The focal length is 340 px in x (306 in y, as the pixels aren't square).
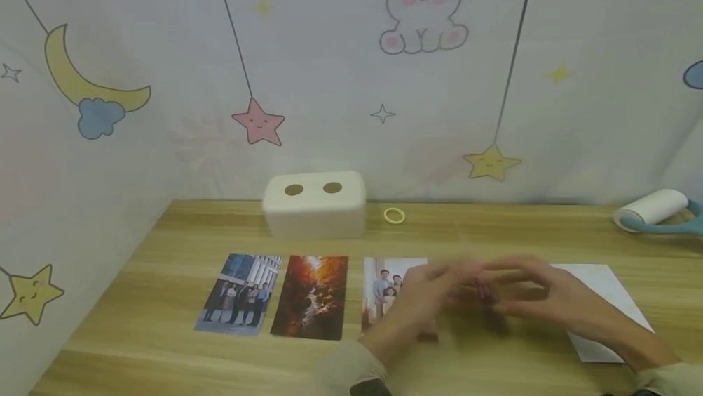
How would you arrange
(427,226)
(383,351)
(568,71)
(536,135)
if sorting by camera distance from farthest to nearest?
1. (427,226)
2. (536,135)
3. (568,71)
4. (383,351)

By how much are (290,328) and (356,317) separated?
9.6 centimetres

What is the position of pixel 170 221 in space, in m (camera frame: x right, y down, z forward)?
(-0.370, 0.053, 0.675)

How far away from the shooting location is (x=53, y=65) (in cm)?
46.4

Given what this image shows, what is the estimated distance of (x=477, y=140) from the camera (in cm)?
58.7

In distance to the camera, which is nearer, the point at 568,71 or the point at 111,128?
the point at 568,71

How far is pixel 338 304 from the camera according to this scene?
526mm

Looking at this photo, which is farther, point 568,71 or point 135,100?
point 135,100

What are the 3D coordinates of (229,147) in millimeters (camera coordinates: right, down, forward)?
(-237, -108, 643)

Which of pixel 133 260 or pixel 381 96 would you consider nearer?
pixel 381 96

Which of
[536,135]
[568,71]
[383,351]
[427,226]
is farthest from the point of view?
[427,226]

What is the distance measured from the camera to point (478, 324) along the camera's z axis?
488mm

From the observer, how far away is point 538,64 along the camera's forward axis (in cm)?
47.6

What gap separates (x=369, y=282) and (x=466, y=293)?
138 millimetres

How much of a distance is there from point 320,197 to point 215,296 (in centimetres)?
24.5

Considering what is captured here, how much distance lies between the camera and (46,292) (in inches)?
18.22

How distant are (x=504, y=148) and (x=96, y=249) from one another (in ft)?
2.30

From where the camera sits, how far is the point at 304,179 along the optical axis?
622 millimetres

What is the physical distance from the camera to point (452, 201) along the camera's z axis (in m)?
0.69

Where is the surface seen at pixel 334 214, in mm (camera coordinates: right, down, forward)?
(-31, 31, 598)

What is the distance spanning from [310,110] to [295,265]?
0.954 feet

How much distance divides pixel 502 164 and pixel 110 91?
695 millimetres

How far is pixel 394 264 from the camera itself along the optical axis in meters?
0.58
